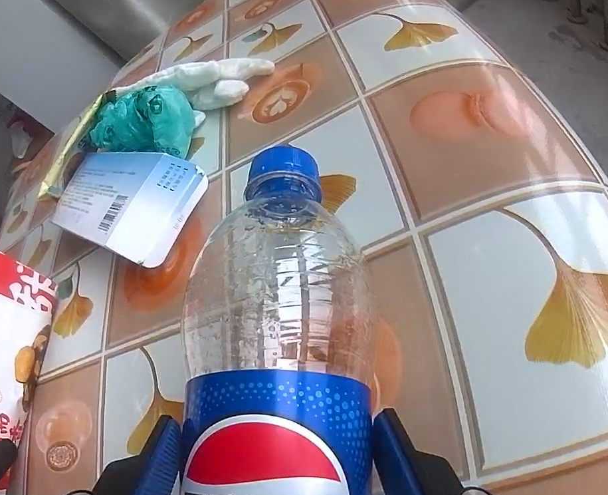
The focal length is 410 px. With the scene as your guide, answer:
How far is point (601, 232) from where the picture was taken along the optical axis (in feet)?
0.428

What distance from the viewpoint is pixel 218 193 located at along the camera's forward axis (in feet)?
0.819

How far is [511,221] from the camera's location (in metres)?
0.146

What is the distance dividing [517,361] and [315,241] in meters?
0.078

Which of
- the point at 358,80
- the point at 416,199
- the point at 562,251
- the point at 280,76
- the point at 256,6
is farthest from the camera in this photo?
the point at 256,6

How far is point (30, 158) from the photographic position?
1.045 metres

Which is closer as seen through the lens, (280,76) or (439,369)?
(439,369)

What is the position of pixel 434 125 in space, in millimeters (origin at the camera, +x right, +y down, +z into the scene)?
(64, -62, 189)

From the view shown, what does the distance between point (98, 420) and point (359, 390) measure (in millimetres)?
184

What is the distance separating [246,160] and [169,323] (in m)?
0.110

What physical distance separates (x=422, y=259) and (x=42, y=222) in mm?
412

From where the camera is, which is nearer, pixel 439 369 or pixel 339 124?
pixel 439 369

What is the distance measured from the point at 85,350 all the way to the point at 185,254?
0.100 metres

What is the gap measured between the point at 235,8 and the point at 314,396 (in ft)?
1.546

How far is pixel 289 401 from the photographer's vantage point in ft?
0.294

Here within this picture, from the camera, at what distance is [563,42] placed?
78.6cm

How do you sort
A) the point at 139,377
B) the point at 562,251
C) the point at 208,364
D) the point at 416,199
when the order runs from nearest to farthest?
1. the point at 208,364
2. the point at 562,251
3. the point at 416,199
4. the point at 139,377

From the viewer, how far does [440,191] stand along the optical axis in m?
0.168

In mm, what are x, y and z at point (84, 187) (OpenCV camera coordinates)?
(-166, -52, 281)

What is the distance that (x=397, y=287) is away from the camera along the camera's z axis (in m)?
0.158

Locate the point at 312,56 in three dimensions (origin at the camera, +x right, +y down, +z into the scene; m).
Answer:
(0.008, -0.141, 0.277)

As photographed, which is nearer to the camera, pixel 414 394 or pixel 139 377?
pixel 414 394

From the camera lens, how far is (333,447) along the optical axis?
3.45 inches
